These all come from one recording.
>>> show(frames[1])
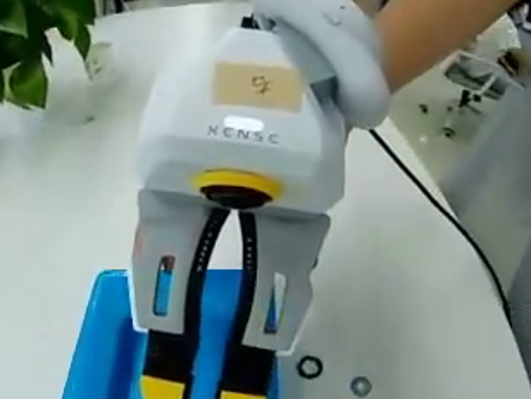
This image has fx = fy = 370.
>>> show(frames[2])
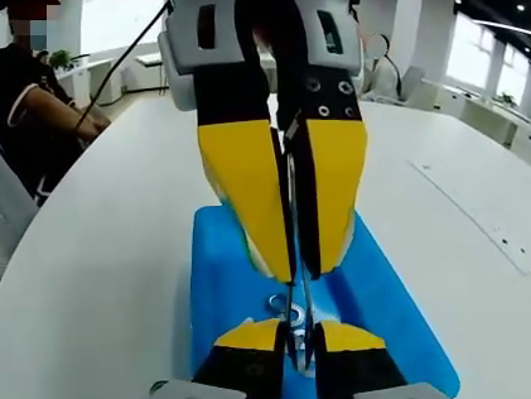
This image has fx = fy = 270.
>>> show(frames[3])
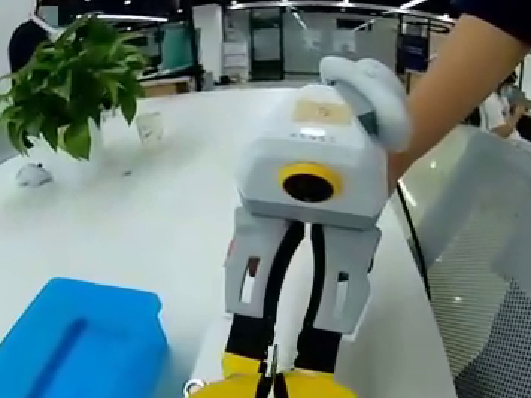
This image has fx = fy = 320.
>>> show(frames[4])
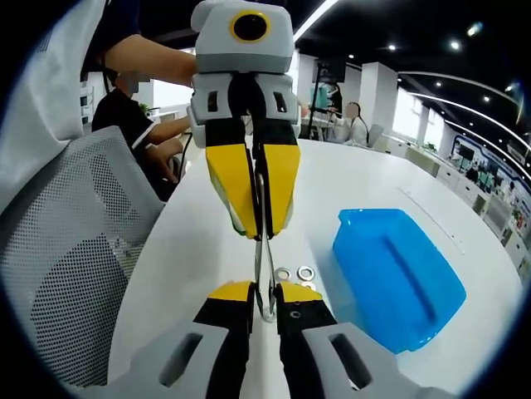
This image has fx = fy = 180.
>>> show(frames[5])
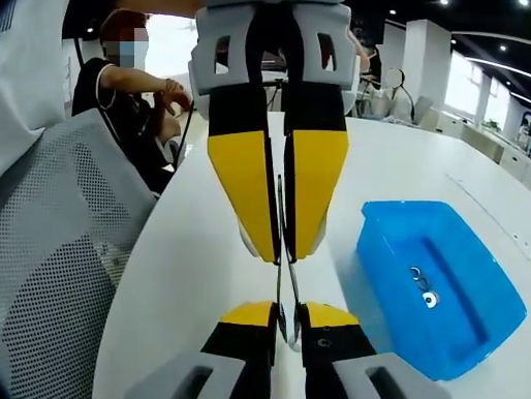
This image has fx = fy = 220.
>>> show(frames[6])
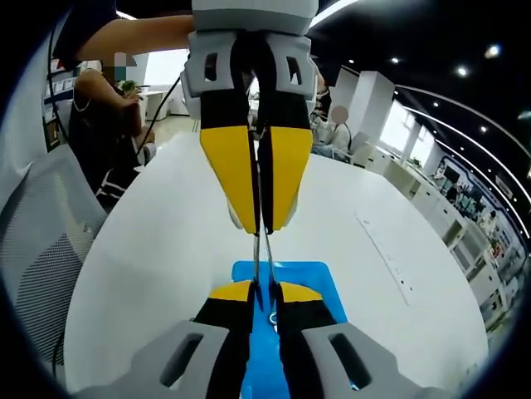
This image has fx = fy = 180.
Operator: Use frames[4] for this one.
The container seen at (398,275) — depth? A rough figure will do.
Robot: Estimated at 6 in.
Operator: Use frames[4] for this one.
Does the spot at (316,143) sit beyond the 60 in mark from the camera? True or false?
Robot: false
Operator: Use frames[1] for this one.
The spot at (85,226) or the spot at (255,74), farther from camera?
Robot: The more distant is the spot at (85,226).
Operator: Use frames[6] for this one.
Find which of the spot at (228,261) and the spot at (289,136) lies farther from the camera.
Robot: The spot at (228,261), by depth.
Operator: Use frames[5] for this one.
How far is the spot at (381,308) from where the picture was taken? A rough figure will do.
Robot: Estimated at 6 in.
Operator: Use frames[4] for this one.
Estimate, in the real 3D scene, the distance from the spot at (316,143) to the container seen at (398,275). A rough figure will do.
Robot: Around 26 in, point to point.
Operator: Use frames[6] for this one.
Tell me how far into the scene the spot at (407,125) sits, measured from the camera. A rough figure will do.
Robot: 143 in.
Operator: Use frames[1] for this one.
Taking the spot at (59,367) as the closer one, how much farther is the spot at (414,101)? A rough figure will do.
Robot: Roughly 101 in.
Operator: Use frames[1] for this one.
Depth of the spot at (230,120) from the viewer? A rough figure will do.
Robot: Somewhere near 4 in.
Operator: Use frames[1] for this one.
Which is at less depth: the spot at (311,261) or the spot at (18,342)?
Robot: The spot at (311,261) is nearer.
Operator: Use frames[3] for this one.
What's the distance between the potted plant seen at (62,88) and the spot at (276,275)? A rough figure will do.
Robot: Best guess: 19 in.
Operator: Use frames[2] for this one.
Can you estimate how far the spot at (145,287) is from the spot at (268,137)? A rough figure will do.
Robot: Best guess: 7 in.
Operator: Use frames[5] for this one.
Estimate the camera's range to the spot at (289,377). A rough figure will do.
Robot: It's roughly 4 in from the lens.
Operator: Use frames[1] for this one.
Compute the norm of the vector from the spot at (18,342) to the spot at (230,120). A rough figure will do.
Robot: Roughly 10 in.
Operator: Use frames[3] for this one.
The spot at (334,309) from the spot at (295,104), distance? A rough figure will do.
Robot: That's roughly 4 in.
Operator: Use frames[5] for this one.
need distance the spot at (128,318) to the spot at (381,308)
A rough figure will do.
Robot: Close to 8 in.
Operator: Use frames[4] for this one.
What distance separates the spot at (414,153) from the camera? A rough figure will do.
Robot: 81 in from the camera.
